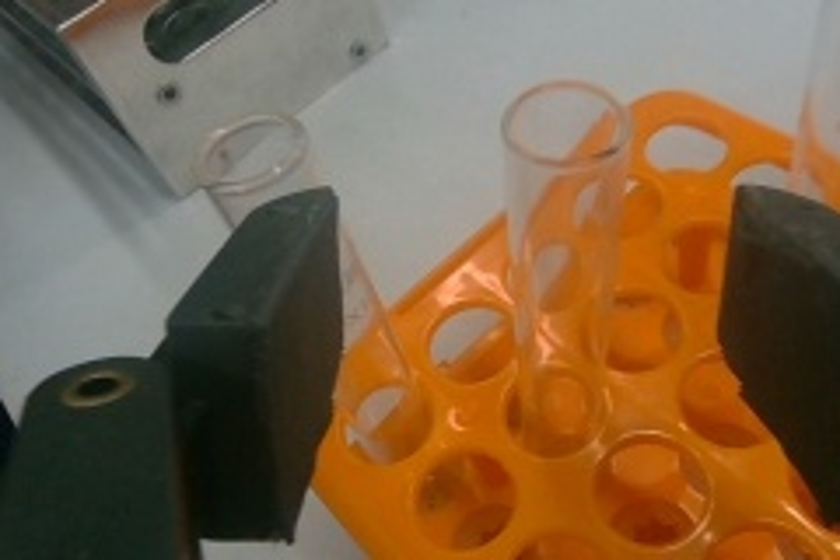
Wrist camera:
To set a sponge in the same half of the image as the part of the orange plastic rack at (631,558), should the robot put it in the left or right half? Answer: Right
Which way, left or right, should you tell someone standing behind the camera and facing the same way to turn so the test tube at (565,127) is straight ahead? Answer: Right
